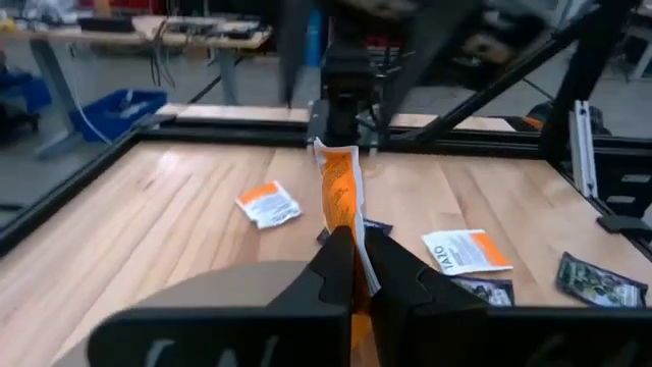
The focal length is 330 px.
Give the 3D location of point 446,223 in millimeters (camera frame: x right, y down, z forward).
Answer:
(151, 48, 422)

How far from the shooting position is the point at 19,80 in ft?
7.745

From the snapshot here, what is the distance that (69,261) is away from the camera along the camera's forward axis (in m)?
0.346

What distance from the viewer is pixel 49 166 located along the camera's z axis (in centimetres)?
201.4

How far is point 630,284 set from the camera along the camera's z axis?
0.340 m

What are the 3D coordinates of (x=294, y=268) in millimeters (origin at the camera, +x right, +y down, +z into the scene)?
(-36, 87, 349)

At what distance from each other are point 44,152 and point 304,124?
2326mm

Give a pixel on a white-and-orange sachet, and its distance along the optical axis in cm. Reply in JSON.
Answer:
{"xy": [339, 194], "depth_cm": 11.3}

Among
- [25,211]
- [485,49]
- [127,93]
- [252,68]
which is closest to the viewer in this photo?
[485,49]

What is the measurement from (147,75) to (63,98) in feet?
3.473

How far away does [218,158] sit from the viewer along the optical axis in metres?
0.539

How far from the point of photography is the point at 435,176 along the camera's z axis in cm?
51.7

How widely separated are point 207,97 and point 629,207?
2994 mm

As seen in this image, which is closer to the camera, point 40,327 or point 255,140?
point 40,327

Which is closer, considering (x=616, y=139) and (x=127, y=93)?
(x=616, y=139)

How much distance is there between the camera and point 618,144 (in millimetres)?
590

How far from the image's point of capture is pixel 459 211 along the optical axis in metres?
0.443

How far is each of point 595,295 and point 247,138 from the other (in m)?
0.518
